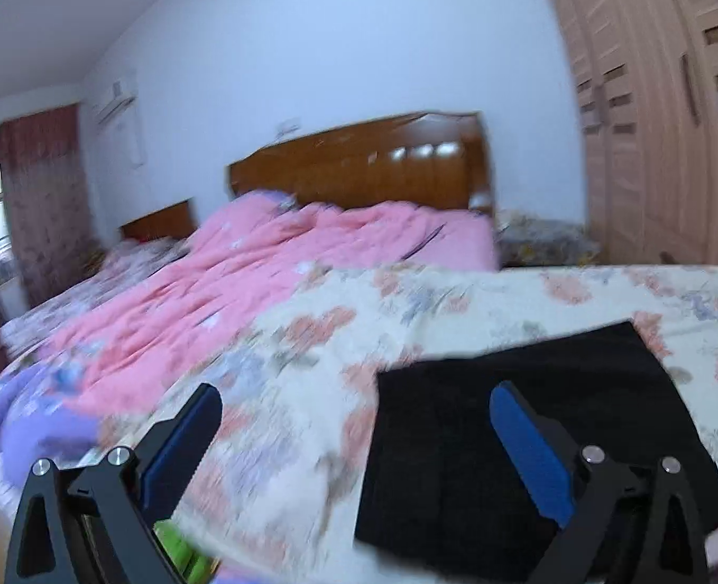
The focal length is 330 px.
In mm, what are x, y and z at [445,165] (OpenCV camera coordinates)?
(473, -686, 1628)

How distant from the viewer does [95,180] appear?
3.199 m

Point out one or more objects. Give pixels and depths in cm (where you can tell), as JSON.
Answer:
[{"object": "table", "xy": [316, 328], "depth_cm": 55.3}, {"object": "black pants", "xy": [456, 449]}, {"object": "pink quilt", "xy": [274, 275], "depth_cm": 95.0}]

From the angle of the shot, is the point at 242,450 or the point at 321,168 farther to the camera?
the point at 321,168

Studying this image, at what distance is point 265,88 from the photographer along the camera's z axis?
1928mm

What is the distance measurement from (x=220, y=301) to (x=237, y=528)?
2.341 feet

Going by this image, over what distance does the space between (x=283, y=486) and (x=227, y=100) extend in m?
2.644

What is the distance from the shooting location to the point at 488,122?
1551 mm

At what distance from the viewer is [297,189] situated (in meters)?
2.036

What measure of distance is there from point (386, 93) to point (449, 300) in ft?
5.435

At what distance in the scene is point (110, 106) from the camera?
254.7cm

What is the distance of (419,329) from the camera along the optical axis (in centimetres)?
49.0

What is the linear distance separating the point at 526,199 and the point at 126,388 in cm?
197.9

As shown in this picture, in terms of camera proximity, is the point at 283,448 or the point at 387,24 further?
the point at 387,24

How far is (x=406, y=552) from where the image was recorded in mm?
182

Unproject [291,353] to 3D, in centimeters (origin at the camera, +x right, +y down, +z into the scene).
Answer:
(-10.7, 9.7, 49.4)

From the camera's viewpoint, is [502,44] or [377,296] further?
[502,44]

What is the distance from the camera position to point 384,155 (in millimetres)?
1750
